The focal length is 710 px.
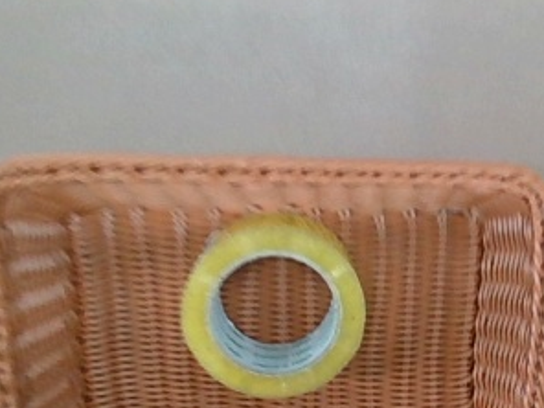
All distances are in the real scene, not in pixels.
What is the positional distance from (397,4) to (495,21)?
6.4cm

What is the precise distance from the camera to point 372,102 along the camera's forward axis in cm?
47.3

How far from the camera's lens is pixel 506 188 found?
1.369 ft

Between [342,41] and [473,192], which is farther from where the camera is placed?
[342,41]

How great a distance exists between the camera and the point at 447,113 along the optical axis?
0.471m

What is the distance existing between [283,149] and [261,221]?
55 mm

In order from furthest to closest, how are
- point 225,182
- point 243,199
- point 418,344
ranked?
point 418,344 → point 243,199 → point 225,182

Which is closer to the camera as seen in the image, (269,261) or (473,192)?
(473,192)

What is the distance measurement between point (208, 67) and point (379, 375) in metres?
0.237

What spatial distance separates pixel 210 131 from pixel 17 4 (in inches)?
5.29

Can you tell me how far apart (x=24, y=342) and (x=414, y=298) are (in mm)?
251

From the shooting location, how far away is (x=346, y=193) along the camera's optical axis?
44.6cm

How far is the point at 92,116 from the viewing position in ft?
1.587

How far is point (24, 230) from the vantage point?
455 mm

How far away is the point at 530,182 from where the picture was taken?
0.416m

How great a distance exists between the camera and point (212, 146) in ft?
1.584

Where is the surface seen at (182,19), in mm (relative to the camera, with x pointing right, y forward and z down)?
(-53, 473, -113)

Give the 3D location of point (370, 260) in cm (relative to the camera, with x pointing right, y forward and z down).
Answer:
(6.7, 48.2, 3.8)

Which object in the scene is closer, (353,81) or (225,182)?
(225,182)

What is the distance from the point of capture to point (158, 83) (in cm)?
47.9

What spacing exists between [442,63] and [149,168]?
0.198 meters

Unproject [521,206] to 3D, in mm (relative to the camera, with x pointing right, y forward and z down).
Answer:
(154, 427, 1)

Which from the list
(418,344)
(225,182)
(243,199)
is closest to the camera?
(225,182)
